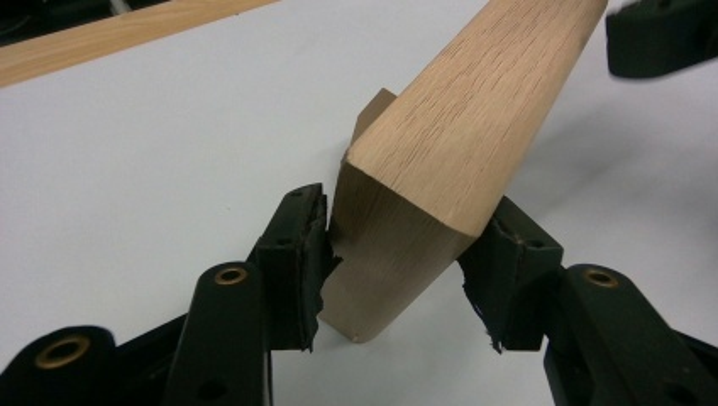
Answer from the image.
In this photo, of the spot at column 198, row 87 and the spot at column 168, row 200, the more distant one is the spot at column 198, row 87.
From where the picture was taken, the spot at column 397, row 334 is about 170 mm away.
From where the picture was taken, the spot at column 136, row 43 is about 328 mm away.
The range from the camera to the spot at column 187, row 213 is 204 mm.
